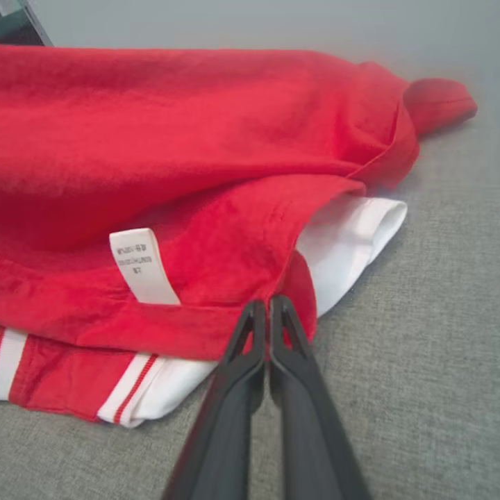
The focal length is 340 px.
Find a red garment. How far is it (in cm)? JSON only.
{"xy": [5, 151], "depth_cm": 12.9}
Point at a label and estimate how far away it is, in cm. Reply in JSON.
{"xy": [135, 244], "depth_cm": 12.0}
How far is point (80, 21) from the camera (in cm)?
65.9
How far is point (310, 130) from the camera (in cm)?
17.6
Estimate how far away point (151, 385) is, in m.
0.134
